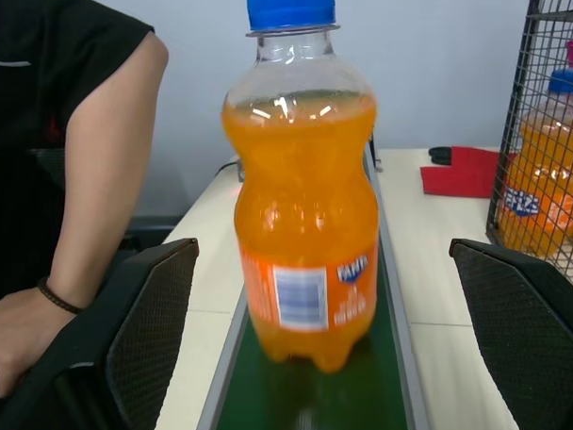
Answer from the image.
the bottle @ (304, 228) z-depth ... 0.150 m.
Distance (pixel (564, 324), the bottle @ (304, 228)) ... 0.098 m.
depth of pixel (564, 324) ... 0.061 m.
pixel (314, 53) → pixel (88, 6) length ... 0.366 m.
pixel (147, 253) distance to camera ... 0.086 m.
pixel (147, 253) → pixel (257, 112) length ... 0.071 m.
